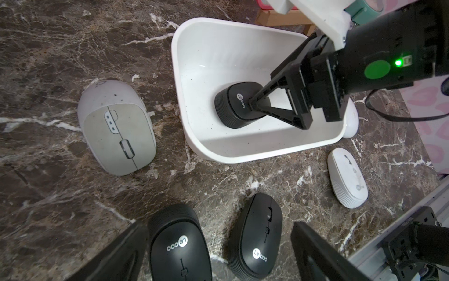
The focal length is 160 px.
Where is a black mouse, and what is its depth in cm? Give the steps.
Position in the image: (255, 238)
Edge pixels: (231, 231), (279, 243)
Size in pixels = √((279 - 231)² + (243 - 231)²) = 49 px
Physical size ≈ 6.1 cm
Depth = focal length × physical size / size in pixels = 160 × 6.1 / 49 = 19.9 cm
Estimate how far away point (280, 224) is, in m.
0.208
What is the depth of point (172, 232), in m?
0.156
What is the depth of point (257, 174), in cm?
23.7
